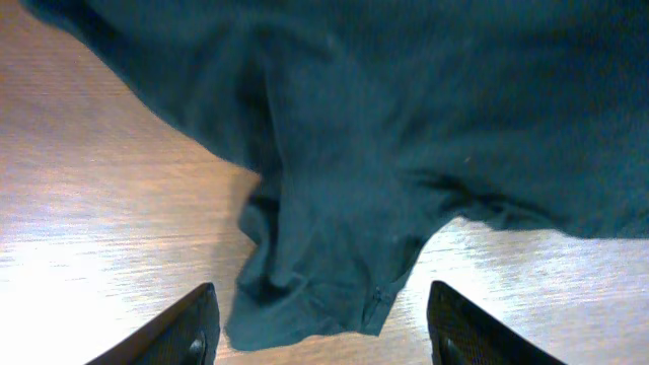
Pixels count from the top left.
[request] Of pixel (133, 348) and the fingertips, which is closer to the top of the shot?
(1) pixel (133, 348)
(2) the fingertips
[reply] 2
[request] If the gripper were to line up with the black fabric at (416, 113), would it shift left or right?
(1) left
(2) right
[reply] 2
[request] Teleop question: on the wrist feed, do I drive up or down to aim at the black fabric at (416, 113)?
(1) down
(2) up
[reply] 2
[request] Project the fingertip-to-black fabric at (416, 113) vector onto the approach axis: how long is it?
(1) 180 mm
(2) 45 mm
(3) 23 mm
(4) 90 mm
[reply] 4
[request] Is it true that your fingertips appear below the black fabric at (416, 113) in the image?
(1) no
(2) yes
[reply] 2
